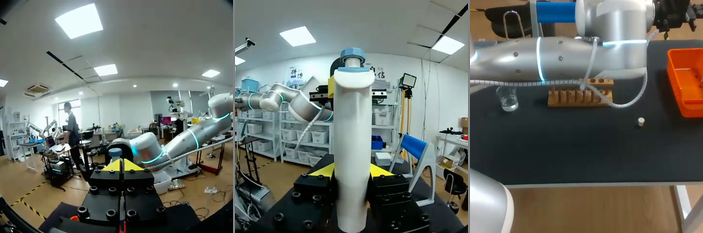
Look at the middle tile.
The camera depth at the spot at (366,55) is 272 cm.
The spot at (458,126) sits 248 cm from the camera.
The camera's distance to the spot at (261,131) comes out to 278 cm.
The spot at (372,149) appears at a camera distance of 209 cm.
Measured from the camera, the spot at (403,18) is 137 cm away.
